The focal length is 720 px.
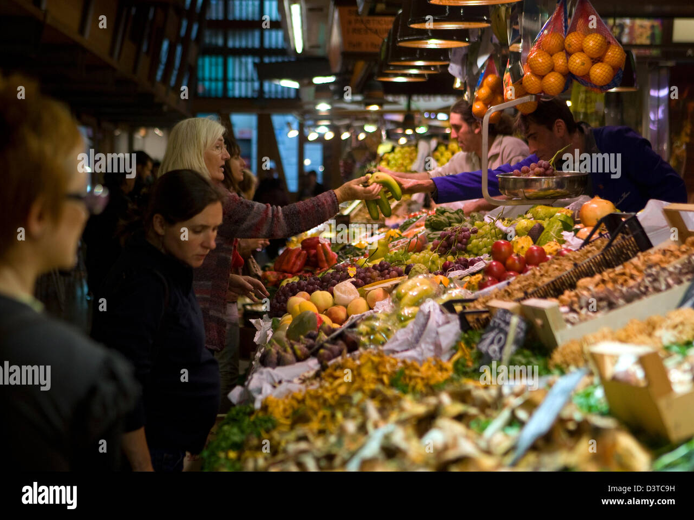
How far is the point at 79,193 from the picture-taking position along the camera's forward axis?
53.7 inches

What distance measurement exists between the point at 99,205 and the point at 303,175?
2060cm

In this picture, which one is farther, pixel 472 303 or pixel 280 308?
pixel 280 308

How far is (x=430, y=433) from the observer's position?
5.47ft

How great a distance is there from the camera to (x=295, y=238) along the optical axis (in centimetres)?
758

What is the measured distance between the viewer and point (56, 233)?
1.33 m

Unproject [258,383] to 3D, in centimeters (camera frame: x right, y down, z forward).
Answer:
(-30, 42, 246)

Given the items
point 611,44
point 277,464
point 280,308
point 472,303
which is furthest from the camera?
point 280,308

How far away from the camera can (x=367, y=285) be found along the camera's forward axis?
398 cm

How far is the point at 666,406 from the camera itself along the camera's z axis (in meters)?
1.57

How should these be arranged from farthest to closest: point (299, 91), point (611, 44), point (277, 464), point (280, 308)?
point (299, 91), point (280, 308), point (611, 44), point (277, 464)

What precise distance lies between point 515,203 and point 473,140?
271cm

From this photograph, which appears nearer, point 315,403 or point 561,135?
point 315,403

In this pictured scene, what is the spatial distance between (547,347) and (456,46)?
3.28 metres

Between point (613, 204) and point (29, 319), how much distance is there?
389 cm

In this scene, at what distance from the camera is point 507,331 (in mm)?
2134

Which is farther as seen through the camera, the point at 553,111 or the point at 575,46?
the point at 553,111

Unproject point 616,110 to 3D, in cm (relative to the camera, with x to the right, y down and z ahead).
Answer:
(376, -209, 1010)

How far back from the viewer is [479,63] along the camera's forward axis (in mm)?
5248

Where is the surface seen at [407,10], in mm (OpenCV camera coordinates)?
(396, -1622, 4702)

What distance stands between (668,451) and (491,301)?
0.92 m

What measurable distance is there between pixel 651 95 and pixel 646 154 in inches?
226

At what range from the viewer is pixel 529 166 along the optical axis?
4002 mm
